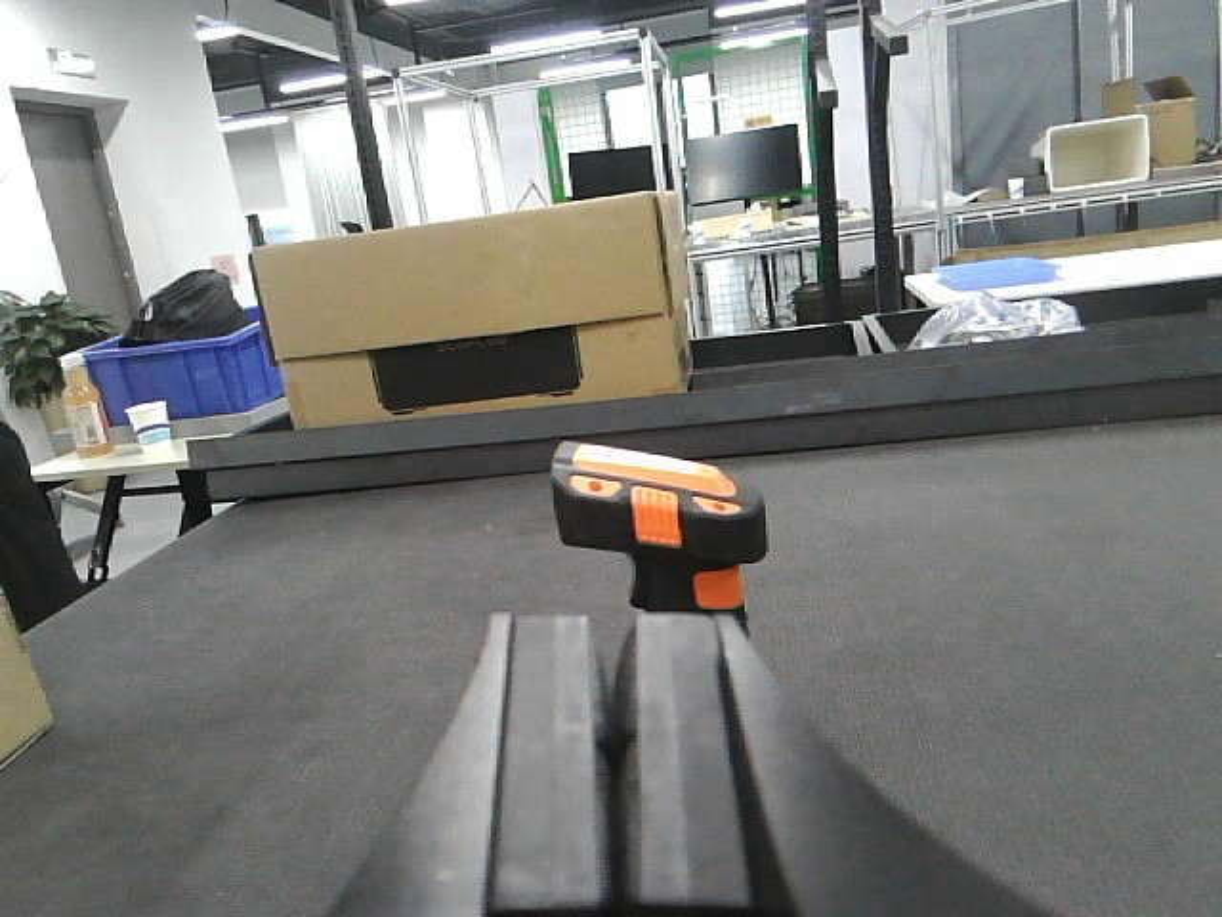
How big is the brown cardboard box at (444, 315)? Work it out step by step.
Actual size ≈ 49.3 cm
Edge pixels: (271, 335), (685, 289)
Size in the image = sqrt((685 - 271)^2 + (335 - 289)^2) = 417 px
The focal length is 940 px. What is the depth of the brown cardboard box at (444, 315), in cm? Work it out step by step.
Distance from the camera = focal length * actual size / size in the image = 940 * 49.3 / 417 = 111.1 cm
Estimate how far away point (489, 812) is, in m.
0.080
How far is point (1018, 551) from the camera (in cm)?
70.6
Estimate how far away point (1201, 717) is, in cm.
48.3
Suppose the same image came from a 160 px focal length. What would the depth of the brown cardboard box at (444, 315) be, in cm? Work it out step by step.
Distance from the camera = focal length * actual size / size in the image = 160 * 49.3 / 417 = 18.9 cm
